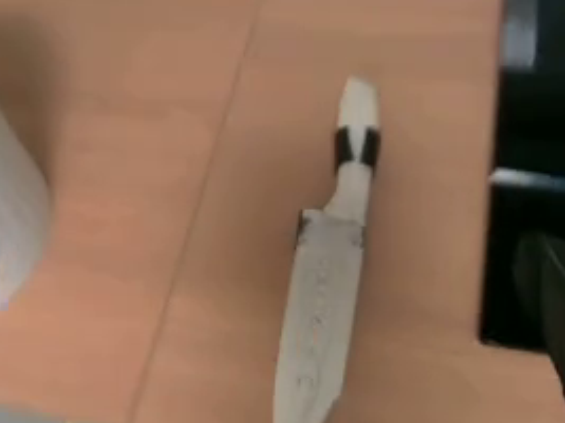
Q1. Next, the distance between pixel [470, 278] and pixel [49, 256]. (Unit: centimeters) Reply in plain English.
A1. Straight line: 28.9 centimeters.

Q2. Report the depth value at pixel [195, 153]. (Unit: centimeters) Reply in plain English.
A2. Close to 53.2 centimeters.

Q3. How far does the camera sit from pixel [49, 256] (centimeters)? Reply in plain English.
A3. I'd estimate 48.5 centimeters.

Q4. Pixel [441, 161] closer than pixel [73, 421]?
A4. no

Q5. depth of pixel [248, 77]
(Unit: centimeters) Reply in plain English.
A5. 57.2 centimeters from the camera.

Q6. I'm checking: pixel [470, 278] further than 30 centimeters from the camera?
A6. yes

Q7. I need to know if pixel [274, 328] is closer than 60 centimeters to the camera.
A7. yes

